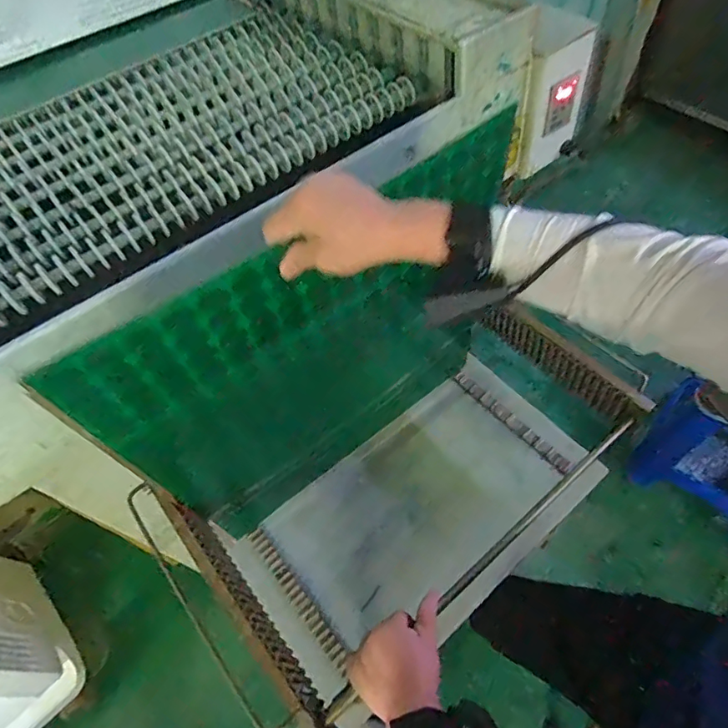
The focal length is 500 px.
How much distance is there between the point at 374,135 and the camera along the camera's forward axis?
0.79 meters

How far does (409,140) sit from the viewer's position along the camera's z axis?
0.71 metres

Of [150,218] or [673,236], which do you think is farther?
[150,218]

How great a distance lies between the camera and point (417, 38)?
0.75 meters

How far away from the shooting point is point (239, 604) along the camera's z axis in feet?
2.04

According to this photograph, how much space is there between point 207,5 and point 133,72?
0.832 ft

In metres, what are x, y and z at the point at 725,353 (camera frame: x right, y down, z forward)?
(0.250, -0.007, 0.331)

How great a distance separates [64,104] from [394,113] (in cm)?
52.7

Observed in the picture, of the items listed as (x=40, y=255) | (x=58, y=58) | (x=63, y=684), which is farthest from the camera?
(x=63, y=684)

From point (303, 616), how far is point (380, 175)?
2.287 feet

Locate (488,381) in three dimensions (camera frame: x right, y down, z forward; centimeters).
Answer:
(26.4, 3.9, 103.5)

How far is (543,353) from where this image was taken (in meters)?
0.81

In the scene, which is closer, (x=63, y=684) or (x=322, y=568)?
(x=322, y=568)

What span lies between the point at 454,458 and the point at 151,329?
0.66 metres

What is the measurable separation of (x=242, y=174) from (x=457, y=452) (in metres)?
0.61

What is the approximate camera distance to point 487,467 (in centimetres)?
94.3

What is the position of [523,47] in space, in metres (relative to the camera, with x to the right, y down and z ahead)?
(0.240, -0.469, 0.748)

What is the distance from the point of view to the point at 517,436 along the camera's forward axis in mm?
963

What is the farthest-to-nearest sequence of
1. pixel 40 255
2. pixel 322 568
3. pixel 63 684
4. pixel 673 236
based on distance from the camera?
pixel 63 684 > pixel 322 568 > pixel 40 255 > pixel 673 236

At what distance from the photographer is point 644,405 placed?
68.4 centimetres

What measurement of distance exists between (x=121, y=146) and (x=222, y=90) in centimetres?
18.7

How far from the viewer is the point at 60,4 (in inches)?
35.80
